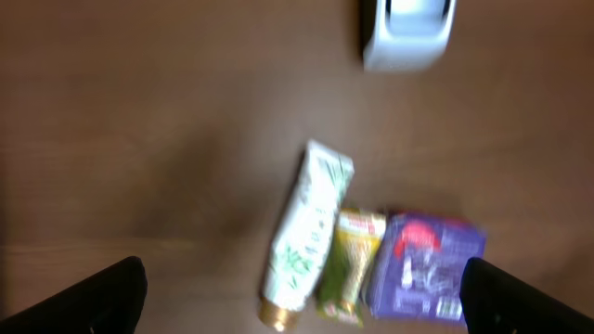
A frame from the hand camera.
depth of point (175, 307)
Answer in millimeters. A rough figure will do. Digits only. 374
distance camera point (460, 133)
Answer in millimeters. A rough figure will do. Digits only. 417
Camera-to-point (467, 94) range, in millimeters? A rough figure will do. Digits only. 418
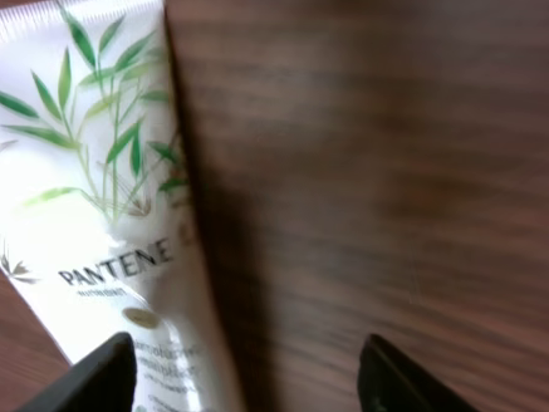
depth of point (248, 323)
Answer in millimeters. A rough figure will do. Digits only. 143
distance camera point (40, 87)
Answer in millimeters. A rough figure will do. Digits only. 115
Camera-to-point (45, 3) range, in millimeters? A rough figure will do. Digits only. 111
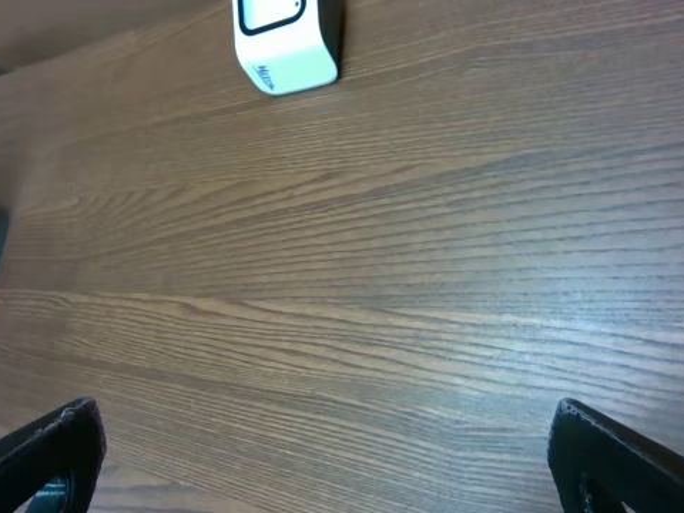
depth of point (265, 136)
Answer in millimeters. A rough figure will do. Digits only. 464
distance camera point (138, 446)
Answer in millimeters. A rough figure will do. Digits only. 425
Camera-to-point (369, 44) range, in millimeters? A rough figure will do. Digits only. 438
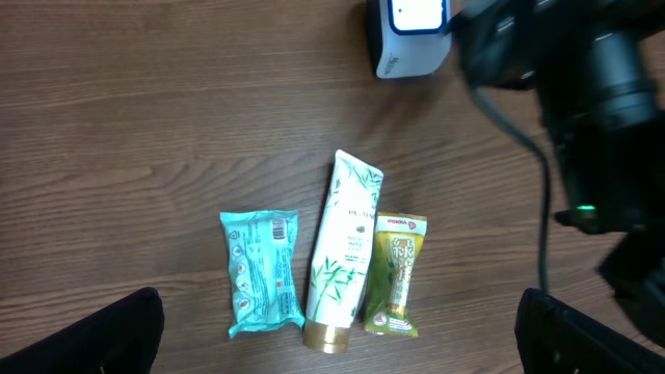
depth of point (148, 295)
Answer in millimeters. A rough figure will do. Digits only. 90
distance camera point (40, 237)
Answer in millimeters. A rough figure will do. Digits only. 351
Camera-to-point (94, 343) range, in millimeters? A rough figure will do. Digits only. 70
